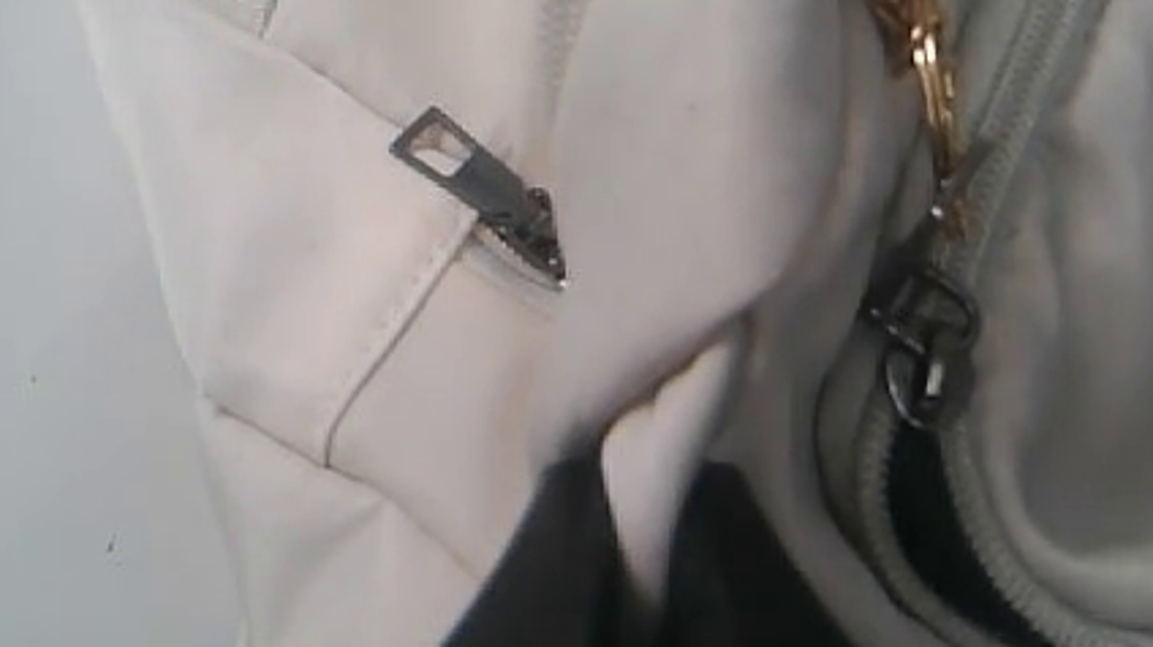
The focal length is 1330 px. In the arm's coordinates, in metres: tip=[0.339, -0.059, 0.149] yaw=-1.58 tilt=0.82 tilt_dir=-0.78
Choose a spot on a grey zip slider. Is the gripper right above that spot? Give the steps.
Grey zip slider: pixel (925, 333)
Going straight down, the gripper lands at: (151, 517)
Offset right in the picture ≈ 0.038 m
Offset up in the picture ≈ 0.023 m
Picture right, in the arm's axes = (cos(yaw), sin(yaw)) = (cos(-1.58), sin(-1.58)) = (-0.009, -1.000)
Picture up, in the arm's axes = (-sin(yaw), cos(yaw)) = (1.000, -0.009)
Move = offset right × picture right + offset up × picture up = 0.038 × (-0.009, -1.000) + 0.023 × (1.000, -0.009) = (0.023, -0.038) m
New position = tip + move = (0.339, -0.059) + (0.023, -0.038) = (0.362, -0.097) m
Length of the move = √(0.023² + (-0.038)²) = 0.044 m
Lined up (within 0.02 m)? 0.044 ≥ 0.02, so no
